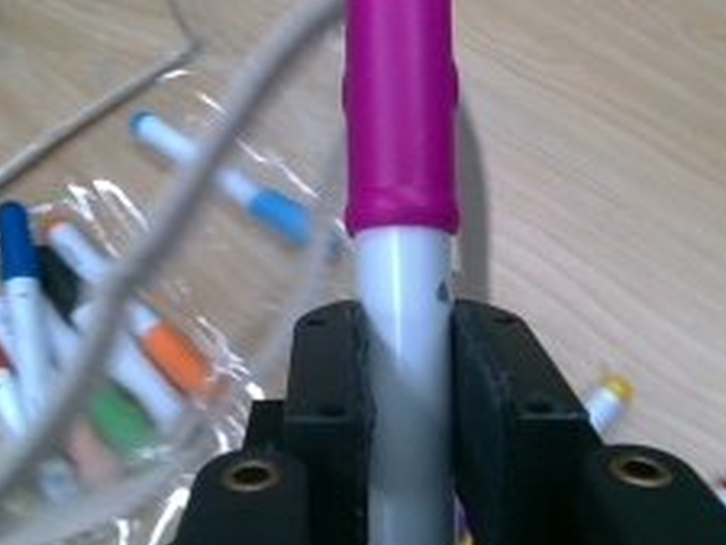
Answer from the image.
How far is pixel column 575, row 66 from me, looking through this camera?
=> Estimated at 15.3 inches.
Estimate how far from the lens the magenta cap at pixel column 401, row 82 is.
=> Approximately 3.9 inches.
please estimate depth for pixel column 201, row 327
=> It's about 13.2 inches away.
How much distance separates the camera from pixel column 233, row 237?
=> 14.0 inches, roughly.
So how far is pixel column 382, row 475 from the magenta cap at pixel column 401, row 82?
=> About 2.1 inches.
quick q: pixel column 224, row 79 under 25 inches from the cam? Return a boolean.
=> true
